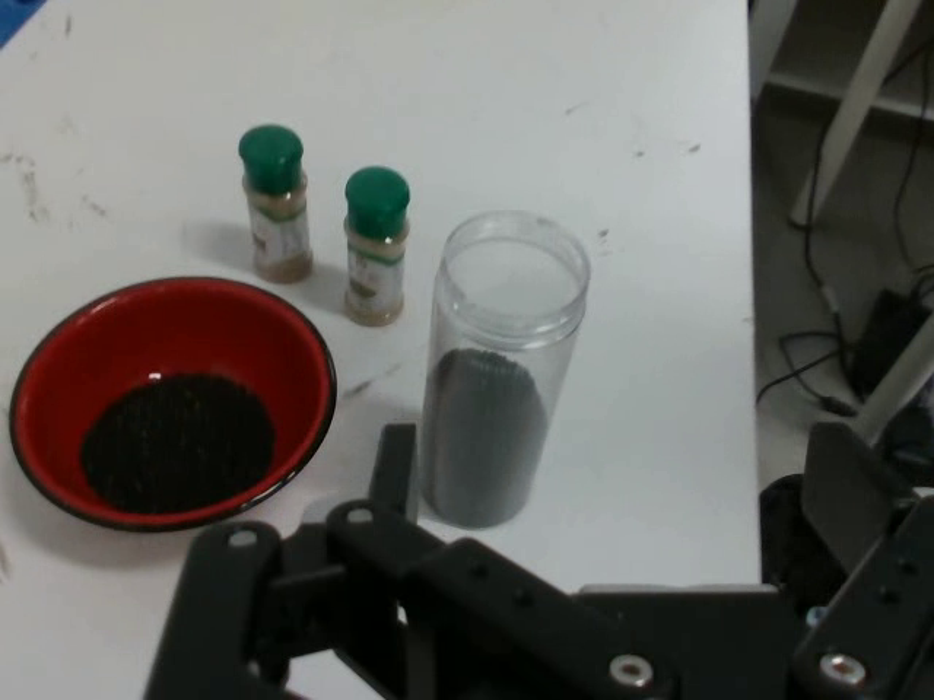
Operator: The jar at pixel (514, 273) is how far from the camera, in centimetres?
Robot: Around 36.3 cm
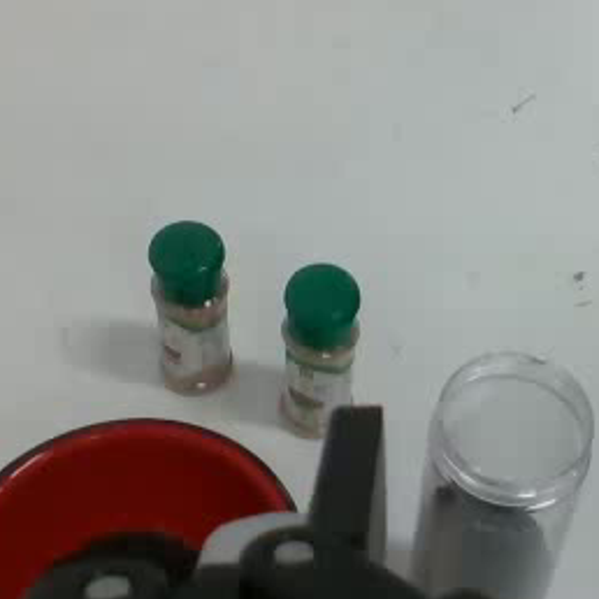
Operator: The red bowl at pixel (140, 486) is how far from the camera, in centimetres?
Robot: Around 67.3 cm
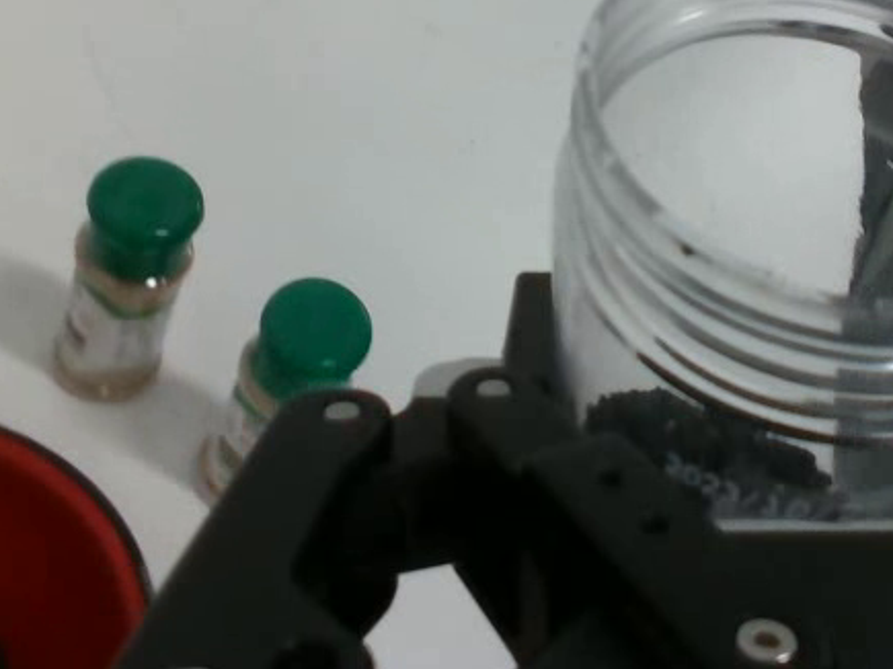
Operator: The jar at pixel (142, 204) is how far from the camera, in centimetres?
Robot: Around 40.4 cm
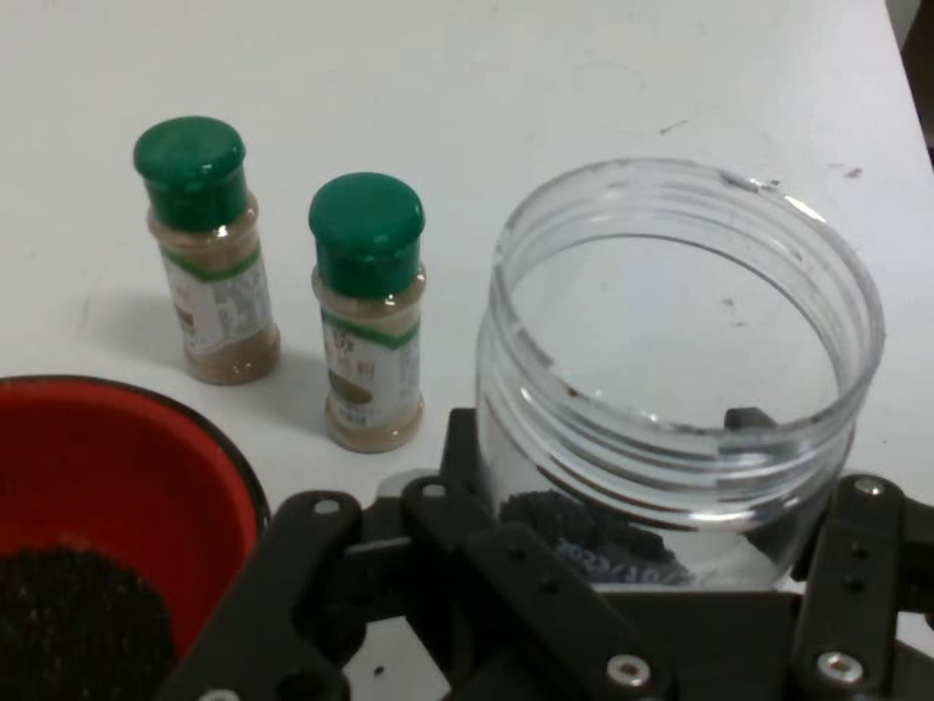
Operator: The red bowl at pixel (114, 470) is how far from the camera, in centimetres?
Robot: Around 28.2 cm
